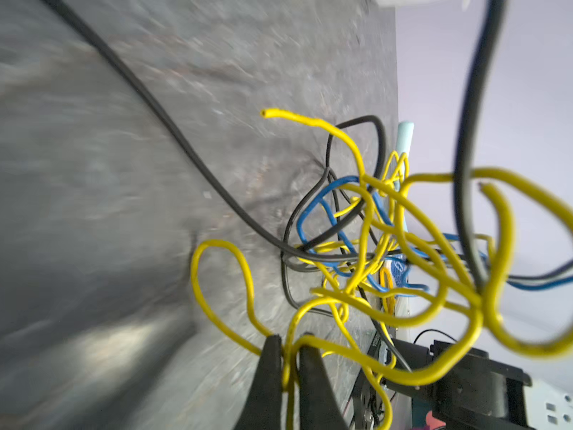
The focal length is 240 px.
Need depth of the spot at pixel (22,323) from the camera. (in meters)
0.061
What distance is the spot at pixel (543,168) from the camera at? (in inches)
18.1
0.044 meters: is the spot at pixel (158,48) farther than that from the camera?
Yes
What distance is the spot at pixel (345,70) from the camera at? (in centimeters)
24.5
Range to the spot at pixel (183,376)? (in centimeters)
9.9
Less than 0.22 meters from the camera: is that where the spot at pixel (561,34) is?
No
